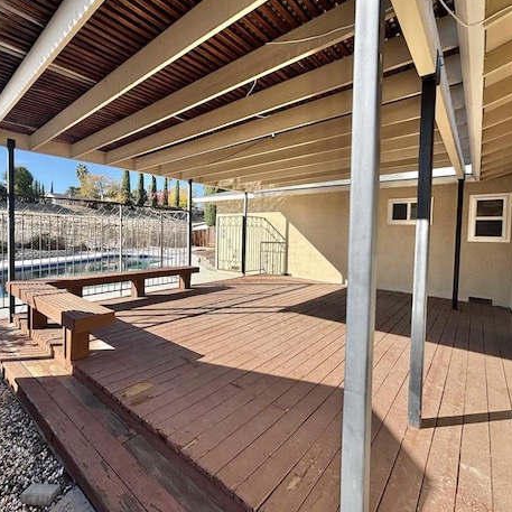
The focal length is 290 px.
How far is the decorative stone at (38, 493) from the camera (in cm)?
166.7
